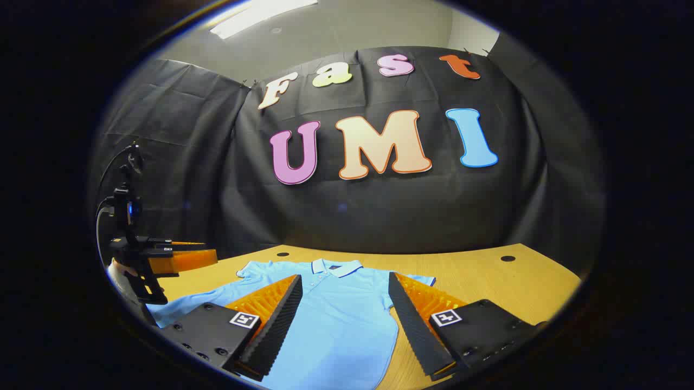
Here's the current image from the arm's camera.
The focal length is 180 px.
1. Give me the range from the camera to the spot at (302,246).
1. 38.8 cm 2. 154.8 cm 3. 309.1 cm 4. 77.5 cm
4
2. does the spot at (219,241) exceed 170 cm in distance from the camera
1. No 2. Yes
1
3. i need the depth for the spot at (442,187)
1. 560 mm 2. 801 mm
1
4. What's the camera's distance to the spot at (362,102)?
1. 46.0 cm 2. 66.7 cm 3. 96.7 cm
2
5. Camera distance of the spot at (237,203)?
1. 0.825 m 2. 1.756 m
1
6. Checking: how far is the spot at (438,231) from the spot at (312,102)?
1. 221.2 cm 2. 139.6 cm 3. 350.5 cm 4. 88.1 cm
4
